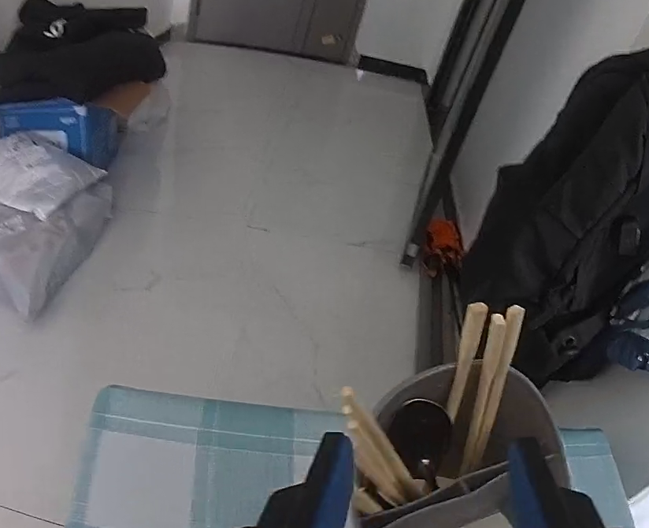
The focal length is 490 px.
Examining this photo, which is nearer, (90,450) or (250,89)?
(90,450)

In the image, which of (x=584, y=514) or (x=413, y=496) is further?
(x=413, y=496)

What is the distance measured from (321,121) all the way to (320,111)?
0.09m

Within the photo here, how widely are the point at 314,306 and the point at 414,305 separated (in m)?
0.24

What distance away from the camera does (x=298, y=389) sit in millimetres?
890

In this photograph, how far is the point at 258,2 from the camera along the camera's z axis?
2172 mm

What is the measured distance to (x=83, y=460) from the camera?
302 mm

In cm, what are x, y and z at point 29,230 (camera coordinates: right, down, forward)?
(-63.7, -9.2, 90.3)

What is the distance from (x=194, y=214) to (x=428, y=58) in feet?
5.29

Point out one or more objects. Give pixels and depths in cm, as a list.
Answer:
- blue checked cloth (176, 488): 30.4 cm

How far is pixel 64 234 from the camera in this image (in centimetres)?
94.8

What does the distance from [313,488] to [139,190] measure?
130.4cm

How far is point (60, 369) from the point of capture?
0.82m

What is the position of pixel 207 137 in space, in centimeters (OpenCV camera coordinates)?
(-39.3, -41.6, 153.6)

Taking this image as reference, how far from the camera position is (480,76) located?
2.819ft

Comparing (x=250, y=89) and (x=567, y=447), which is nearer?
(x=567, y=447)

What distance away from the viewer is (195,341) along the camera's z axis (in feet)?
3.06

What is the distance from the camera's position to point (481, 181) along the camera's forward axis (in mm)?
1171
